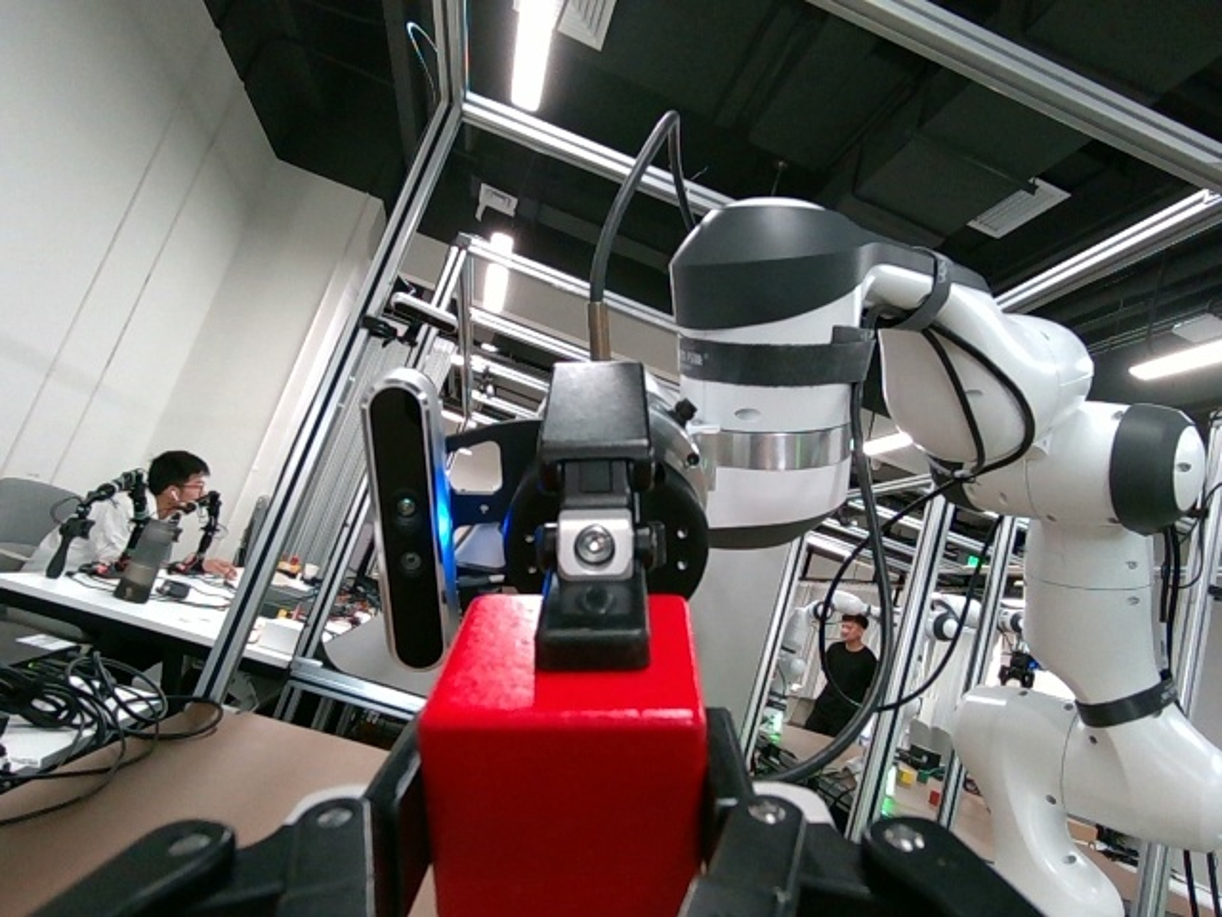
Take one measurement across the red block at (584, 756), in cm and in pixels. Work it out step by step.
Actual size ≈ 4.7 cm
Edge pixels: (422, 756), (705, 756)
Apparent size = 705 − 422 = 283 px
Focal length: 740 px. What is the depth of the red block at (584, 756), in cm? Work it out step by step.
Distance from the camera = focal length × actual size ÷ apparent size = 740 × 4.7 ÷ 283 = 12.3 cm
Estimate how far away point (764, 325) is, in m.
0.353
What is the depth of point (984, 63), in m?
0.960
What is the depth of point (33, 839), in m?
0.680
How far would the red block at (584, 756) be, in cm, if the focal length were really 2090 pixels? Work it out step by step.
Distance from the camera = focal length × actual size ÷ apparent size = 2090 × 4.7 ÷ 283 = 34.7 cm
